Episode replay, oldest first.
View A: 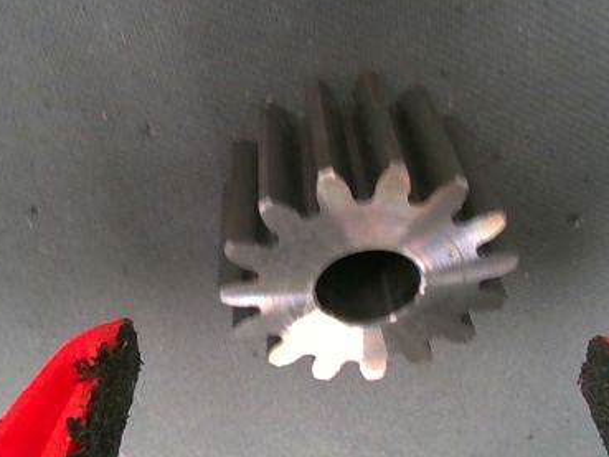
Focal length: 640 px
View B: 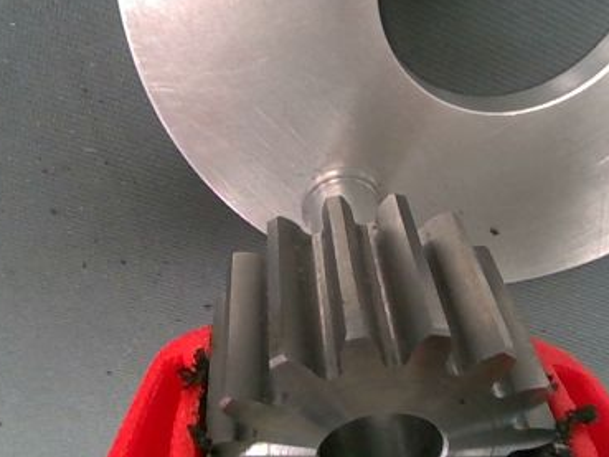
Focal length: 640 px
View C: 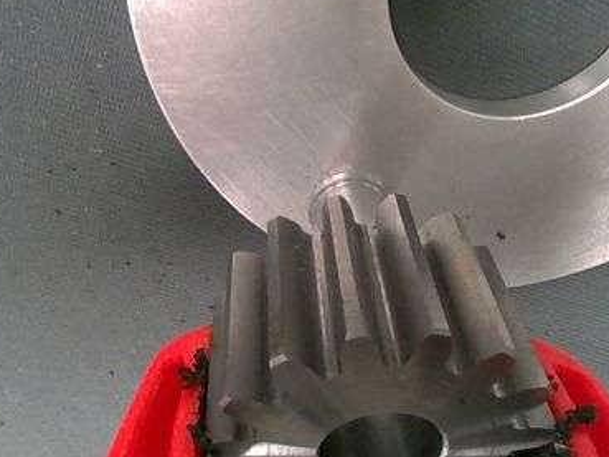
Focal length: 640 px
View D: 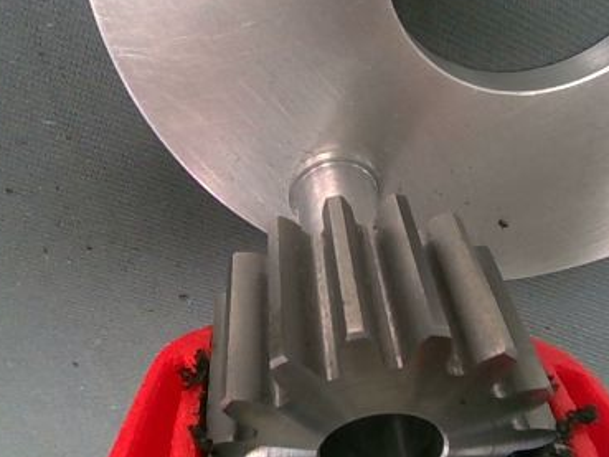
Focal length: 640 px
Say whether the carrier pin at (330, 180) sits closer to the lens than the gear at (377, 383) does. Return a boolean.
false
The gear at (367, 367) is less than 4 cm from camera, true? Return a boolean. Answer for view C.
false
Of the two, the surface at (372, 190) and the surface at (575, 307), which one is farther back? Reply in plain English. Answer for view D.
Ranking the surface at (372, 190) and the surface at (575, 307) by depth, the farther comes out as the surface at (575, 307).
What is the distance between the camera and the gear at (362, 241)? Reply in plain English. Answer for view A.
The gear at (362, 241) has a depth from the camera of 8 cm.
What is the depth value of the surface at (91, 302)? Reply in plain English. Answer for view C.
Looking through the camera, the surface at (91, 302) is about 15 cm away.
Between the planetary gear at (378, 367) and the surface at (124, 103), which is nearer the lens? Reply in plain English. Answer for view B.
Measured from the camera, the closer of the surface at (124, 103) and the planetary gear at (378, 367) is the planetary gear at (378, 367).
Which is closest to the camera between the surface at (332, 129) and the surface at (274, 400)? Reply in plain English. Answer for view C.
Of the surface at (332, 129) and the surface at (274, 400), the camera is closer to the surface at (274, 400).
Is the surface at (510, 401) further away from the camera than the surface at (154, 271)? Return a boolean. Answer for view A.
true
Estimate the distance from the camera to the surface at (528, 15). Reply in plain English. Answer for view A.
In camera coordinates, the surface at (528, 15) has a depth of 9 cm.
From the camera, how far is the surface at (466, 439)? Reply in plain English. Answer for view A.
The camera is separated from the surface at (466, 439) by 16 cm.
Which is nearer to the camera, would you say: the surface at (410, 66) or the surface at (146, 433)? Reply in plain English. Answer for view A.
Comparing the surface at (410, 66) with the surface at (146, 433), the nearer to the camera is the surface at (410, 66).
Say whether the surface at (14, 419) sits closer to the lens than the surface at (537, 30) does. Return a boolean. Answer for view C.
false
